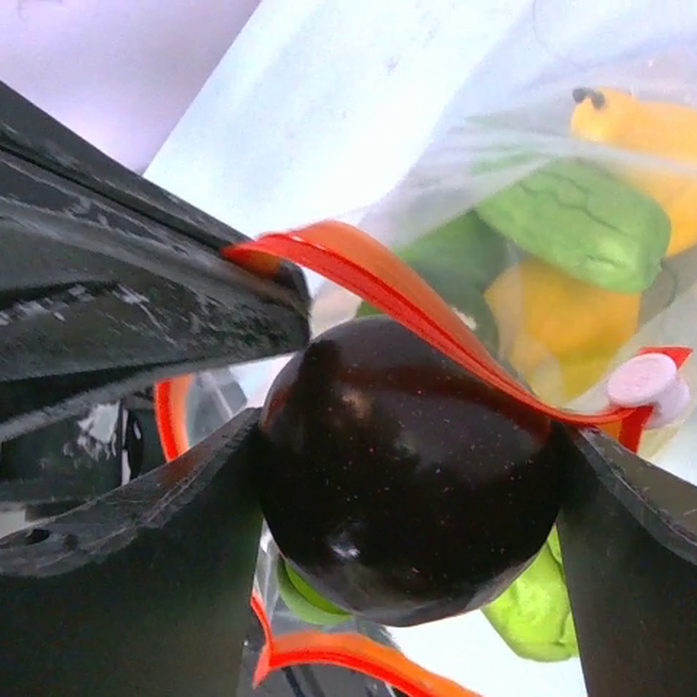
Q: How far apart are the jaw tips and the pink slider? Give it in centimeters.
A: I estimate 5.4 centimeters.
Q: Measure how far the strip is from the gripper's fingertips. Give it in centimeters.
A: 4.8 centimeters, roughly.
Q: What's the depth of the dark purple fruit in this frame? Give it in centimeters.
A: It's about 10.7 centimeters away.
